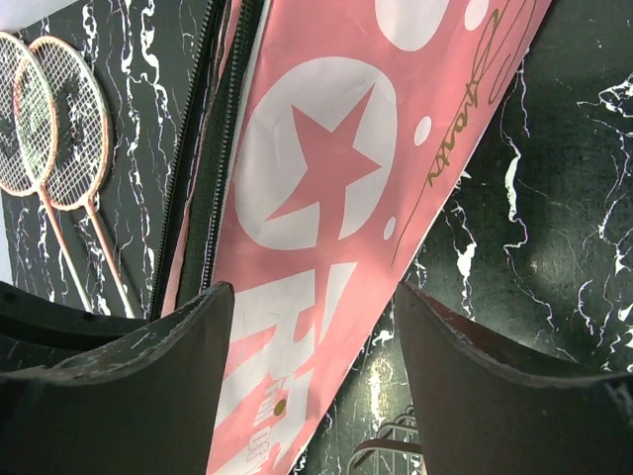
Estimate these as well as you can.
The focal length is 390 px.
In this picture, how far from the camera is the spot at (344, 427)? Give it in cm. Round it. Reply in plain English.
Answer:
From where the picture was taken, the spot at (344, 427) is about 38cm away.
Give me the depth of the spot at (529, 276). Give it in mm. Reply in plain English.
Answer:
The range from the camera to the spot at (529, 276) is 294mm.
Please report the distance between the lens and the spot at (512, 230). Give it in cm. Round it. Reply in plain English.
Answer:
Relative to the camera, the spot at (512, 230) sits at a depth of 30cm.
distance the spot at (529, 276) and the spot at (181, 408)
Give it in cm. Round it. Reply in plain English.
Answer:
Between the spot at (529, 276) and the spot at (181, 408), the distance is 28cm.
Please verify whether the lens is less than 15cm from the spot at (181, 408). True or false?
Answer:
true
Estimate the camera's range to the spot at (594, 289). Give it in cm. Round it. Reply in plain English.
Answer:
In camera coordinates, the spot at (594, 289) has a depth of 28cm.
